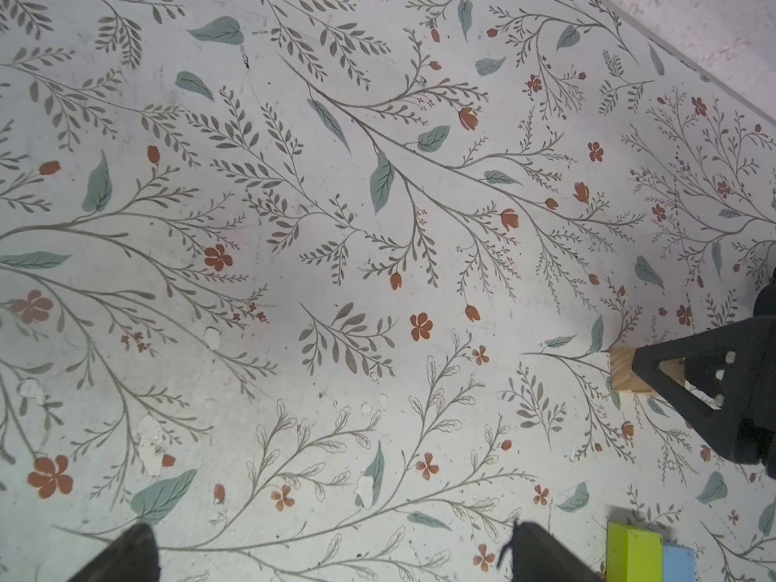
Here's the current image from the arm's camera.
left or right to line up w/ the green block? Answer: right
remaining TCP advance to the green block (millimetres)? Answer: 95
